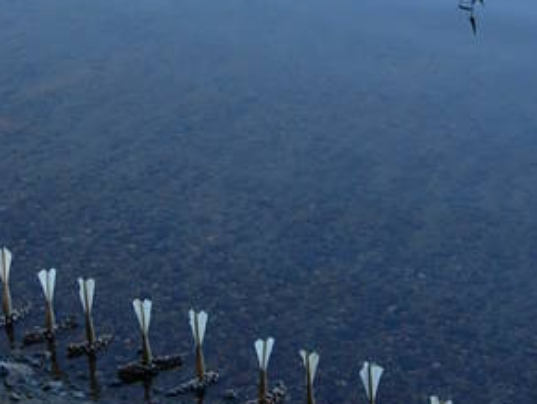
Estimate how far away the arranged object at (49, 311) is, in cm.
222.8
